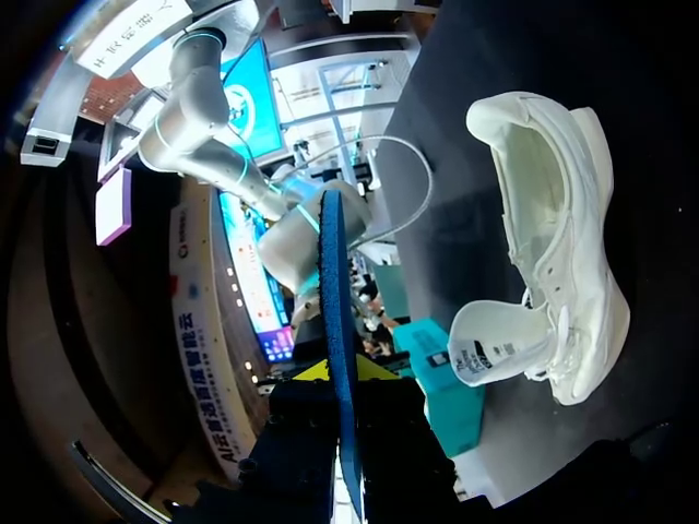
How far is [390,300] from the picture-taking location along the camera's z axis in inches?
50.25

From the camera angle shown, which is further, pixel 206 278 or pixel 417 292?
pixel 206 278

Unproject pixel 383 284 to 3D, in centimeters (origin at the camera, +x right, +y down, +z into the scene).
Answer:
(21.0, 9.9, 133.1)

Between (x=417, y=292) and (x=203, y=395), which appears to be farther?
(x=203, y=395)

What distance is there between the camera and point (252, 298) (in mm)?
6491

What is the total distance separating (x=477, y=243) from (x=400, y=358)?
27.6 cm

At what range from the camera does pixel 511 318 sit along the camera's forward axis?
5.27 inches

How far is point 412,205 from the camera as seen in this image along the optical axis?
2.168 feet

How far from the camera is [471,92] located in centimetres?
22.0

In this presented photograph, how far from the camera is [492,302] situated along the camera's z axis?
13.9 centimetres

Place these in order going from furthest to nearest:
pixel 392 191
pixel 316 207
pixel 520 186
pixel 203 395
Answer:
pixel 203 395 → pixel 392 191 → pixel 316 207 → pixel 520 186

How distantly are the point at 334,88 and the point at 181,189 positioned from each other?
15.840 ft

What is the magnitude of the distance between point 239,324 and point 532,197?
7.019 metres

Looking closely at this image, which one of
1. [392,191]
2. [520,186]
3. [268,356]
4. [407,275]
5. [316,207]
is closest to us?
[520,186]

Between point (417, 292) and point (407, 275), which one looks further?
point (407, 275)

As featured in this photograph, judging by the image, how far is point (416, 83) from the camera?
0.348m

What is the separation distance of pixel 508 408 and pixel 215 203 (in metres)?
6.989

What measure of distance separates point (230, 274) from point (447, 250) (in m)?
6.666

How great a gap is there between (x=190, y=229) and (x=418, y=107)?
607.6cm

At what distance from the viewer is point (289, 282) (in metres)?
0.331

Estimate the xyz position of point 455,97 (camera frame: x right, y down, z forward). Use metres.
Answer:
(0.169, -0.266, 0.260)

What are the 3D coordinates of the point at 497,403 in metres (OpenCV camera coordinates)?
(0.304, 0.276, 0.335)

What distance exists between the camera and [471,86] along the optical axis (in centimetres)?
21.3
